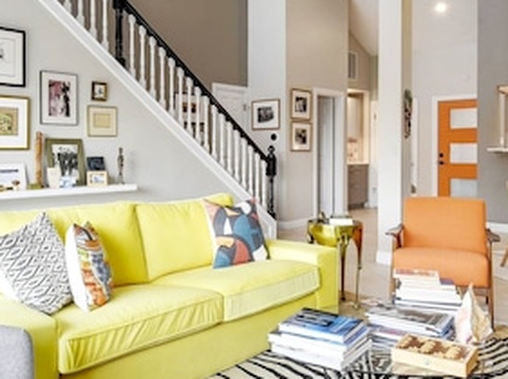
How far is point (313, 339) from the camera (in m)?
2.150
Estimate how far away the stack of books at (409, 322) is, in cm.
226.0
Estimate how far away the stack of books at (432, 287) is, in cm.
249.2
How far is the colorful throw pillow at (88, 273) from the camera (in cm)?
246.9
